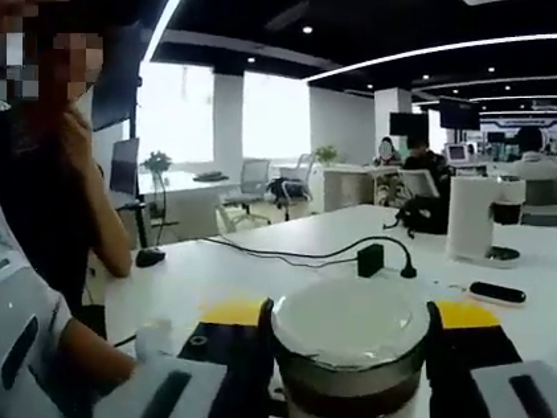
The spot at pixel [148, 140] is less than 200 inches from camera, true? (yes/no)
Yes.

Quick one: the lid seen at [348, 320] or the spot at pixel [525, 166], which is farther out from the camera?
The spot at pixel [525, 166].

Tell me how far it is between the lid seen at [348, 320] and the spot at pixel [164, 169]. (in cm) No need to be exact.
340 centimetres.

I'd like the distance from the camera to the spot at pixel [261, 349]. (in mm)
84 millimetres.

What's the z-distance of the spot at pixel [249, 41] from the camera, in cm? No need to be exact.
409 centimetres.

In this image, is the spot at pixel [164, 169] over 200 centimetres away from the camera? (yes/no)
Yes.

